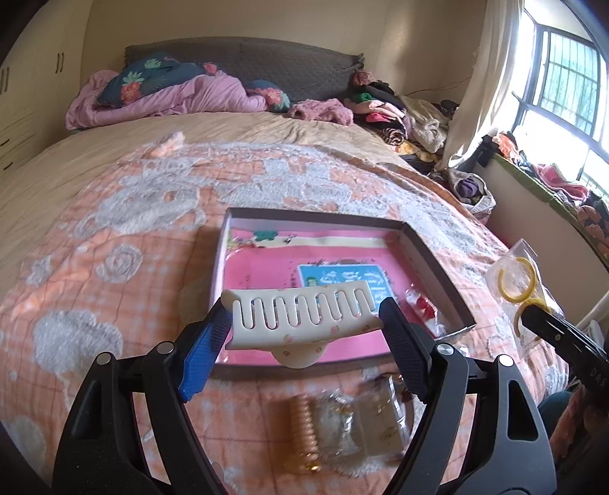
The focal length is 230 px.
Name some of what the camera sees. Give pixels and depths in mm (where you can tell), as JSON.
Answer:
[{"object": "dark shallow box", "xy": [437, 274], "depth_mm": 308}, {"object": "bed", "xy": [126, 266], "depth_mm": 241}, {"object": "coiled amber bracelet", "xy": [302, 432]}]

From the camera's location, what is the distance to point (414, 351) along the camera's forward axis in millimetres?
73

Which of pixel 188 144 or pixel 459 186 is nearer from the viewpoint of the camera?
pixel 188 144

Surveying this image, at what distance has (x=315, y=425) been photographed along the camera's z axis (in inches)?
5.94

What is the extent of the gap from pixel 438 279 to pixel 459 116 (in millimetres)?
1790

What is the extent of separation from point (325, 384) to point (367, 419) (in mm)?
54

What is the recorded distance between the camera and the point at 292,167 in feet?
1.93

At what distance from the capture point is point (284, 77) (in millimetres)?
1571

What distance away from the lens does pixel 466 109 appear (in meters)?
1.27

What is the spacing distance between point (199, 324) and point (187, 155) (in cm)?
60.3

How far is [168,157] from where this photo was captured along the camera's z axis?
51.5 cm

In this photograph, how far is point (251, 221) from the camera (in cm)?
33.9

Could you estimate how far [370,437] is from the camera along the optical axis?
13.8cm

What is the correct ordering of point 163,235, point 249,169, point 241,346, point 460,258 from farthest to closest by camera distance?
point 249,169, point 460,258, point 163,235, point 241,346

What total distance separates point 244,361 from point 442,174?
1781mm

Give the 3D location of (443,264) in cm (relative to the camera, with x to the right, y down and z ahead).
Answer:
(25.2, 3.9, 37.0)

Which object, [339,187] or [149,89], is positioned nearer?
[339,187]

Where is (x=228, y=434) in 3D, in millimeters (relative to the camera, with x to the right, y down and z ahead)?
(-61, 157, 136)
